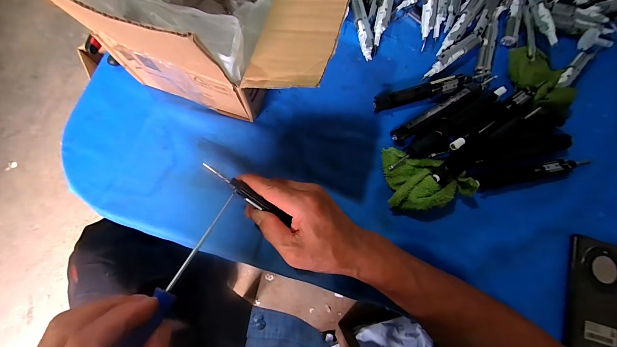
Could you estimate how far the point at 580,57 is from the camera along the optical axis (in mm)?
378

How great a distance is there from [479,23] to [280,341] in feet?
1.800

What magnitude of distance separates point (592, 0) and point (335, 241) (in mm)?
541

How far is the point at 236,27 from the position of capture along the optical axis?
20.8 centimetres

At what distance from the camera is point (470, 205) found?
336 millimetres

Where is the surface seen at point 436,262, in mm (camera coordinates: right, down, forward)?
(159, 110, 323)

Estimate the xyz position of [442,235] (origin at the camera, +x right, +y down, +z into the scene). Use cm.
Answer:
(17.1, 7.9, 33.2)

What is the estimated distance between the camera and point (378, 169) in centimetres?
34.1

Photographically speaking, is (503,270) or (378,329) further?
(378,329)

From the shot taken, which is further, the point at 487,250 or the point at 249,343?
the point at 249,343

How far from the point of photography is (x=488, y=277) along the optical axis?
1.057ft

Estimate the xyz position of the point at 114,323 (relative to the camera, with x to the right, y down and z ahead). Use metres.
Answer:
(-0.127, 0.098, 0.171)

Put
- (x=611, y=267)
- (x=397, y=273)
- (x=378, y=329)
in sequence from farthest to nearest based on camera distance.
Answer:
(x=378, y=329) → (x=611, y=267) → (x=397, y=273)

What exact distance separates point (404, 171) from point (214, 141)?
250mm

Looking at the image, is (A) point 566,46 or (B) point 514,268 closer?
(B) point 514,268

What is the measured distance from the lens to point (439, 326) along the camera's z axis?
269 mm

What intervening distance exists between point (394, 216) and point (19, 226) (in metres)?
1.188

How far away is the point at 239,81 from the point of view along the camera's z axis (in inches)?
9.73

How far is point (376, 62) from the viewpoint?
1.219 ft

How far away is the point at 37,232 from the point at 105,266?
0.850 metres

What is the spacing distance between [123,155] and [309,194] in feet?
0.798

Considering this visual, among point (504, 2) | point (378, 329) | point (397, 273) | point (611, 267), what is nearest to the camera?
point (397, 273)

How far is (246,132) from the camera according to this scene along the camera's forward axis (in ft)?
1.118
